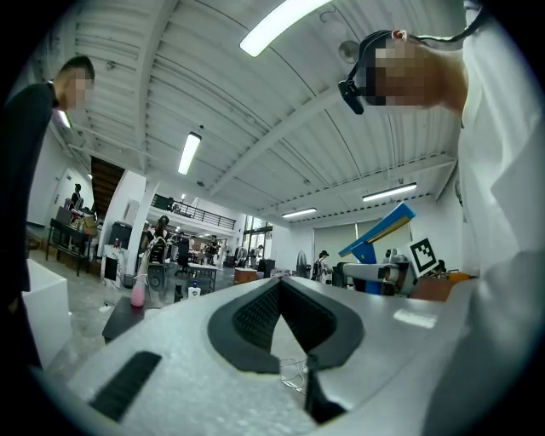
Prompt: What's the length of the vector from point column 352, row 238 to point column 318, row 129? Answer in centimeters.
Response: About 392.1 cm

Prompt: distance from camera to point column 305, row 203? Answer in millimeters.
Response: About 3549 mm

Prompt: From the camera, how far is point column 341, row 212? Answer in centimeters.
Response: About 439.7 cm

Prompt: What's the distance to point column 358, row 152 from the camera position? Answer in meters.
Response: About 1.834 m

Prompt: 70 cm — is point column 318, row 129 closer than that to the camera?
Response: No

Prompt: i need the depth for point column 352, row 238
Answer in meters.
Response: About 4.160 m

